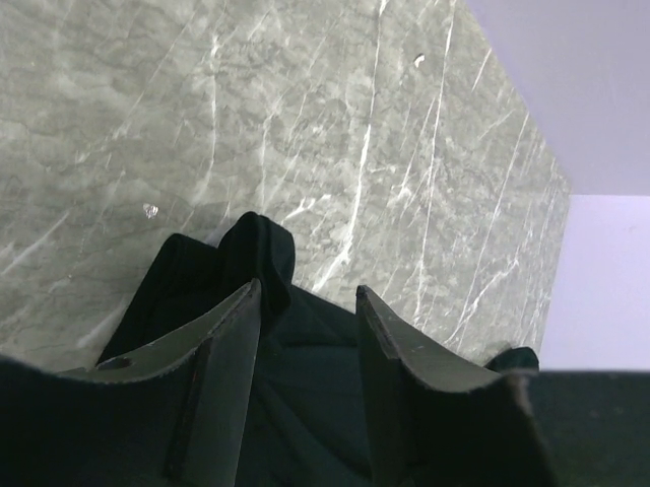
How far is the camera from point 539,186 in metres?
0.611

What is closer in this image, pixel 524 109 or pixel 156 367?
pixel 156 367

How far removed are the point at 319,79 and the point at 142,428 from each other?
0.237m

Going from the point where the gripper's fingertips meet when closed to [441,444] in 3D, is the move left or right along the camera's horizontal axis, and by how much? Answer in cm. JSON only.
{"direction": "right", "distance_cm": 2.1}

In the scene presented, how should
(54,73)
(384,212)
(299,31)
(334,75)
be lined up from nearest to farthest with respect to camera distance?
(54,73)
(299,31)
(334,75)
(384,212)

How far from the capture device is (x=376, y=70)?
291 mm

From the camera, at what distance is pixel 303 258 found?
261 mm

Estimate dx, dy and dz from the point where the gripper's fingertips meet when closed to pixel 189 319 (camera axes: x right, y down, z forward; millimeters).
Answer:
(-60, 18, 46)

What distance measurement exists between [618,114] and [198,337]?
613mm

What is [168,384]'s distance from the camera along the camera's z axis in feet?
0.209

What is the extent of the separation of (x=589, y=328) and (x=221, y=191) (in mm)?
776

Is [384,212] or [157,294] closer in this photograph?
[157,294]

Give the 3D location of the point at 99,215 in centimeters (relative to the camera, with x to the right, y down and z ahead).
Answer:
(-9.6, -1.3, 16.9)

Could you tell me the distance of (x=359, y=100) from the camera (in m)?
0.282

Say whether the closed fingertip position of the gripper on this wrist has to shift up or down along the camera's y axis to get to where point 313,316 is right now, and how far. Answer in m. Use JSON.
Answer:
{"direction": "down", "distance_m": 0.028}

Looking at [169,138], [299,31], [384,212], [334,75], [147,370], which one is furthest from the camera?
[384,212]

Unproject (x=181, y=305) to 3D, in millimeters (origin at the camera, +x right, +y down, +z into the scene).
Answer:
(-70, 29, 194)

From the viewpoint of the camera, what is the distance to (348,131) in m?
0.278

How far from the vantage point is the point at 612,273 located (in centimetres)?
72.8

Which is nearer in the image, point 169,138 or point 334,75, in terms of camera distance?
point 169,138

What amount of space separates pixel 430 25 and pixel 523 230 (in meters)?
0.359

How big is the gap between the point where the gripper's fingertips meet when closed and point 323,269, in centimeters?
12.7

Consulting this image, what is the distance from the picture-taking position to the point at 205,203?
0.205 m

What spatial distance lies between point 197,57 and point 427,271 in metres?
0.276

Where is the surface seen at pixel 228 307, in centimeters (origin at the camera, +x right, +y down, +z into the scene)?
(-2.7, 1.8, 11.4)

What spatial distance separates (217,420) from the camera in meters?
0.092

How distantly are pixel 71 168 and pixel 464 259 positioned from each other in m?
0.387
